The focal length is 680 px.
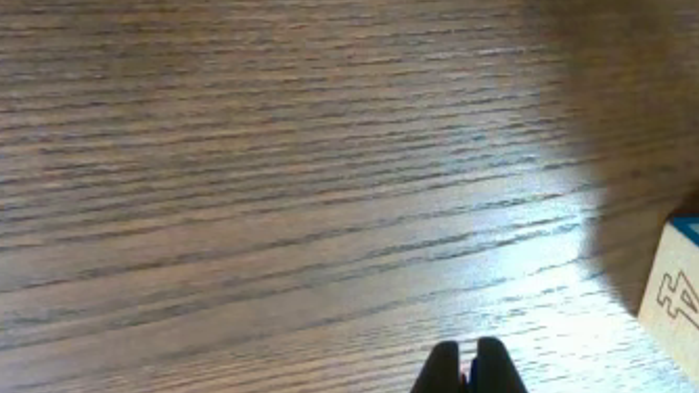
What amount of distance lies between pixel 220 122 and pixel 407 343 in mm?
66

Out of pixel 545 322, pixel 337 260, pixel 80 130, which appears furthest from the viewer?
pixel 545 322

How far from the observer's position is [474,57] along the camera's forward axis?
0.127m

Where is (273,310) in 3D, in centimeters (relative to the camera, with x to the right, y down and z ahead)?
(-1.4, 2.2, 14.3)

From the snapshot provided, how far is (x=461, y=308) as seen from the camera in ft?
0.506

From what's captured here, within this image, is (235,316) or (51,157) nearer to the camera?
(51,157)

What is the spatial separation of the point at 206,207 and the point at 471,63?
0.183 ft

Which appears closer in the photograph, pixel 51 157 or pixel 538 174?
pixel 51 157

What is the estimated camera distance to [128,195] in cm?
12.6

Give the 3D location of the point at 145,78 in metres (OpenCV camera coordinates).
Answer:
(-0.033, -0.020, 0.117)

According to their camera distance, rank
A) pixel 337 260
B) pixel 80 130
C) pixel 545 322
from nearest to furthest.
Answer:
1. pixel 80 130
2. pixel 337 260
3. pixel 545 322

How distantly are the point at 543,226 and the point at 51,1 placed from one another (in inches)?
4.05

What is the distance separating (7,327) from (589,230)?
0.116 meters

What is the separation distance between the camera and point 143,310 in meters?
0.137

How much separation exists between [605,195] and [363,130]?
6.0 centimetres

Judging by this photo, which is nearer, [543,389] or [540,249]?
[540,249]

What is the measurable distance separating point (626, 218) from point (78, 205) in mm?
114

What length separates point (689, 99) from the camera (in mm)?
142

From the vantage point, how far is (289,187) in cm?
13.1

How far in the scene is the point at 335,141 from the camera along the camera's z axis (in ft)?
0.423

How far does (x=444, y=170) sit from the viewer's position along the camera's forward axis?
137mm

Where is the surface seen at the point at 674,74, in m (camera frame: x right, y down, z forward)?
(0.071, -0.027, 0.138)

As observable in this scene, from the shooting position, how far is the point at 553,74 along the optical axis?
0.132 meters
